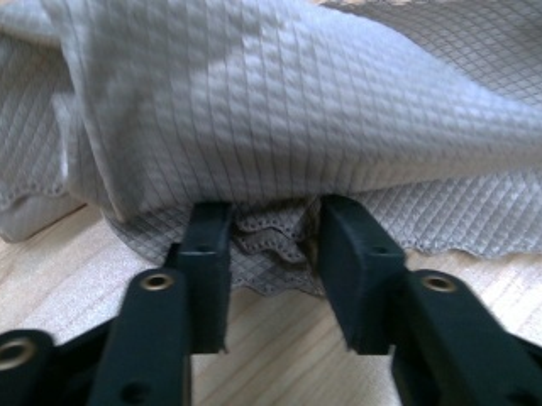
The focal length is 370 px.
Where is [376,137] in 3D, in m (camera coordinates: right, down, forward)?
(0.025, -0.016, 0.092)

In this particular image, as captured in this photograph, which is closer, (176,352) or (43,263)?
(176,352)

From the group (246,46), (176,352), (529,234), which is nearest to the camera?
(176,352)

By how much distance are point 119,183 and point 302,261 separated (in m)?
0.049

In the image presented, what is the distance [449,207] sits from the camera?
0.101m

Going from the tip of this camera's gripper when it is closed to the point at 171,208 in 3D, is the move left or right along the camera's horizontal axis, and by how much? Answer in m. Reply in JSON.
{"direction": "left", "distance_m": 0.025}

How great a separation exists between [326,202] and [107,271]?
0.231 feet

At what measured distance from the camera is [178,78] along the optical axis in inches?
2.90

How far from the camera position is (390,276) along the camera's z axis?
71mm

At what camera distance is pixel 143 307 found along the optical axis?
61 millimetres

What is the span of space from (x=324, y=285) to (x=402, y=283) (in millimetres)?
24

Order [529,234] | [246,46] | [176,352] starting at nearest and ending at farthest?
[176,352] < [246,46] < [529,234]

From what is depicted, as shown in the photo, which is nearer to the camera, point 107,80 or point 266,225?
point 107,80

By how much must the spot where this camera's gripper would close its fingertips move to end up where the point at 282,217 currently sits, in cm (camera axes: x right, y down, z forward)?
(0.3, -0.4, -1.8)

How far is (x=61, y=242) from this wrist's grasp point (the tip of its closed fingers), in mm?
68

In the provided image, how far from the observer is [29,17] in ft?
0.248

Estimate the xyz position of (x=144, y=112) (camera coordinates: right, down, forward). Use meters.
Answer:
(-0.027, -0.019, 0.075)

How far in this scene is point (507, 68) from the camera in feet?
0.413

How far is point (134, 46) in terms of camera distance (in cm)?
7.0

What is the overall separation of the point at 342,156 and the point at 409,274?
3.5 cm

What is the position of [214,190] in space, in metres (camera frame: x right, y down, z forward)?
(-0.014, -0.003, 0.087)

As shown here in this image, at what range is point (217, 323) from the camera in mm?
71

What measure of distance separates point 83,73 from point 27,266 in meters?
0.073

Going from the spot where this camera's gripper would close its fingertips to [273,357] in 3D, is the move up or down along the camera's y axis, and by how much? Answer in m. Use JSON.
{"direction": "down", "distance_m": 0.035}

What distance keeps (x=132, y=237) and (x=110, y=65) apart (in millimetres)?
43

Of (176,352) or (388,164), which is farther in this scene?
(388,164)

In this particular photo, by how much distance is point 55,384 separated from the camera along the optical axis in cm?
5.5
